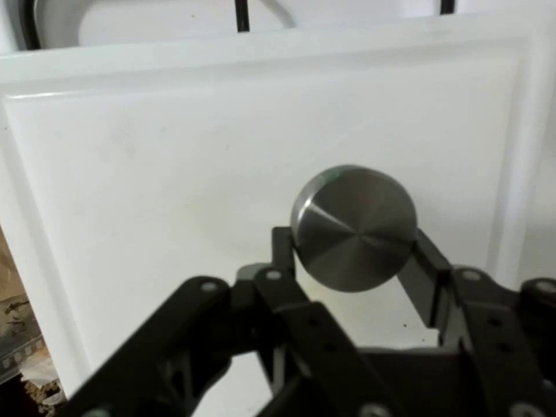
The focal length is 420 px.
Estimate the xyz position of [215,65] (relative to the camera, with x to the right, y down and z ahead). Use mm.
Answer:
(-29, -66, 196)

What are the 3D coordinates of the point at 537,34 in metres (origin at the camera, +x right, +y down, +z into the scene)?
(0.121, -0.081, 0.203)

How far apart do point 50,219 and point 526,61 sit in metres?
0.25

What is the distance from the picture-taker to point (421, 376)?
89 mm

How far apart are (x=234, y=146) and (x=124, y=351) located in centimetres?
13.7

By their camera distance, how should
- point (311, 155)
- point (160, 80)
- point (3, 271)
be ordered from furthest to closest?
point (3, 271)
point (311, 155)
point (160, 80)

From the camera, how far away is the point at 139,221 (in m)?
0.23

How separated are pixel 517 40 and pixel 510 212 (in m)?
0.09

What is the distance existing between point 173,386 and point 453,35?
0.628ft

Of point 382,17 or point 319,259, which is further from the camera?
point 382,17

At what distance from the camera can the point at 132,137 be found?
0.679 ft

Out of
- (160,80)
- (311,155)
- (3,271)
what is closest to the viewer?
(160,80)

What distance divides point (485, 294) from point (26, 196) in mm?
211

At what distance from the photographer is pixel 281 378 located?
0.10 meters

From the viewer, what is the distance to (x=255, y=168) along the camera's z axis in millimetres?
218

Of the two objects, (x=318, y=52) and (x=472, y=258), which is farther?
(x=472, y=258)

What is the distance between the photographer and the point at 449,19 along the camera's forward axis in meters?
0.20

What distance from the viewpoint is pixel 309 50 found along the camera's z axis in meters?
0.20

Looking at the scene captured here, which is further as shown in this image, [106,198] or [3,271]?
[3,271]

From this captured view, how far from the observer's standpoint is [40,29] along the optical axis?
0.699ft

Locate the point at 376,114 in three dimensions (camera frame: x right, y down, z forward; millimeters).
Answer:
(49, -46, 212)

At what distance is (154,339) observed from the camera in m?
0.10

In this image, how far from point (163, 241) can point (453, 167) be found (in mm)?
160
